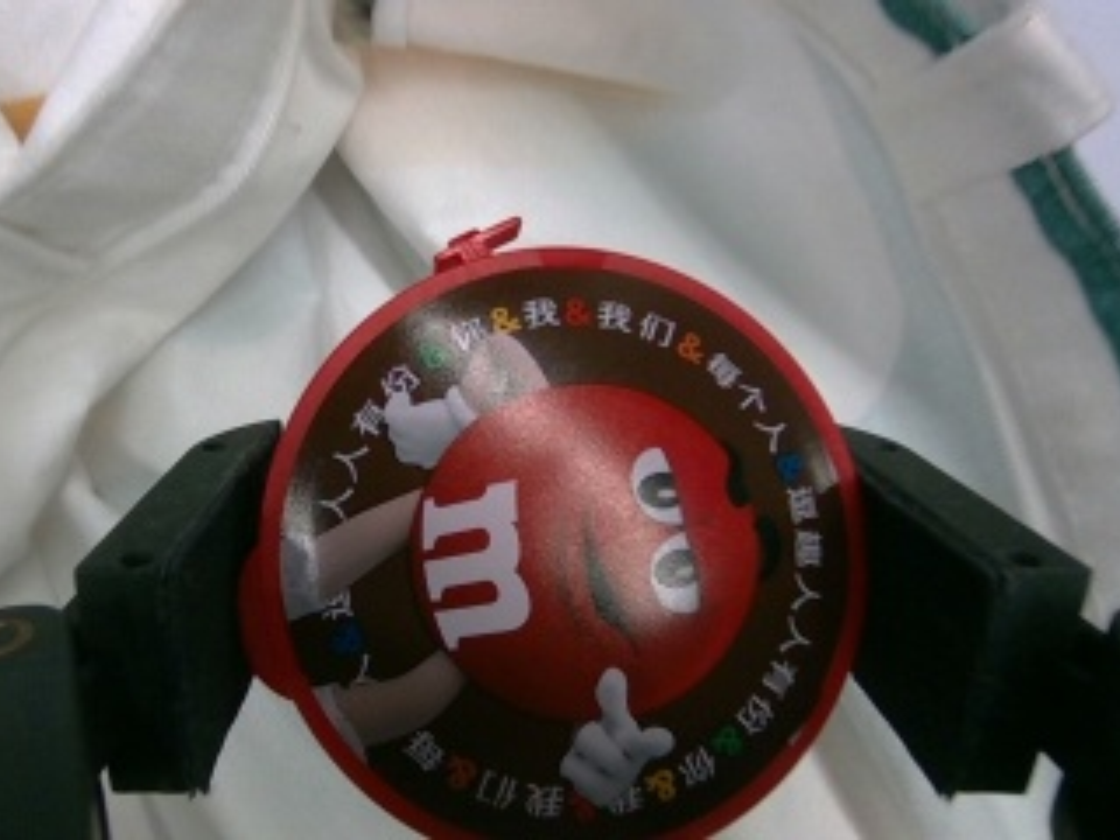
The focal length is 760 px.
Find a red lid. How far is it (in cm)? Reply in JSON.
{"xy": [554, 586], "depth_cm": 7.9}
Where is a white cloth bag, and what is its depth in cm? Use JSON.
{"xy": [96, 288], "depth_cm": 15.3}
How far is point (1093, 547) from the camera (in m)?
0.156
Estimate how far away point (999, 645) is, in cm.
6.6
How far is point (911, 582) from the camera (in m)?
0.076
